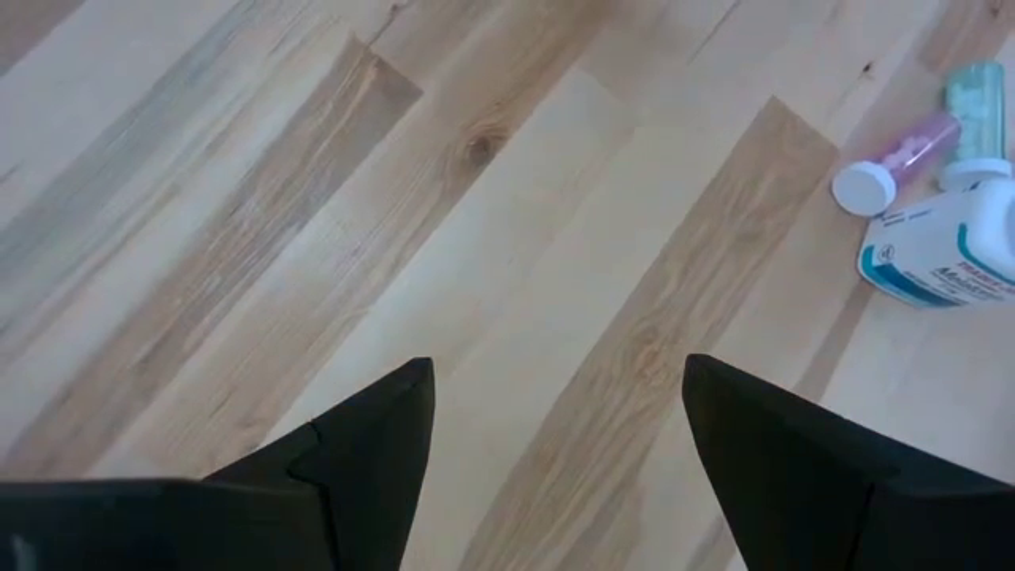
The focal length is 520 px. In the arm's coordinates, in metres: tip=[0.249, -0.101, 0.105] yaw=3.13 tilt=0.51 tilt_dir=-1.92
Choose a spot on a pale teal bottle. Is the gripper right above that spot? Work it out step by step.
Pale teal bottle: at (974, 88)
Going straight down, the gripper lands at: (488, 370)
Error right in the image ≈ 0.252 m
Error up in the image ≈ 0.145 m
Image right, in the arm's axes = (cos(yaw), sin(yaw)) = (cos(3.13), sin(3.13)) = (-1.000, 0.012)
Image up, in the arm's axes = (-sin(yaw), cos(yaw)) = (-0.012, -1.000)
Move = error right · image right + error up · image up = 0.252 · (-1.000, 0.012) + 0.145 · (-0.012, -1.000) = (-0.254, -0.142) m
New position = tip + move = (0.249, -0.101) + (-0.254, -0.142) = (-0.005, -0.243) m
Length of the move = √((-0.254)² + (-0.142)²) = 0.291 m
Lined up (within 0.02 m)? 0.291 ≥ 0.02, so no
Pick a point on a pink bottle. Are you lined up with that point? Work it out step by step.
Pink bottle: at (868, 183)
Going straight down, the gripper lands at: (488, 370)
Error right in the image ≈ 0.179 m
Error up in the image ≈ 0.087 m
Image right, in the arm's axes = (cos(yaw), sin(yaw)) = (cos(3.13), sin(3.13)) = (-1.000, 0.012)
Image up, in the arm's axes = (-sin(yaw), cos(yaw)) = (-0.012, -1.000)
Move = error right · image right + error up · image up = 0.179 · (-1.000, 0.012) + 0.087 · (-0.012, -1.000) = (-0.180, -0.085) m
New position = tip + move = (0.249, -0.101) + (-0.180, -0.085) = (0.069, -0.186) m
Length of the move = √((-0.180)² + (-0.085)²) = 0.199 m
Lined up (within 0.02 m)? 0.199 ≥ 0.02, so no
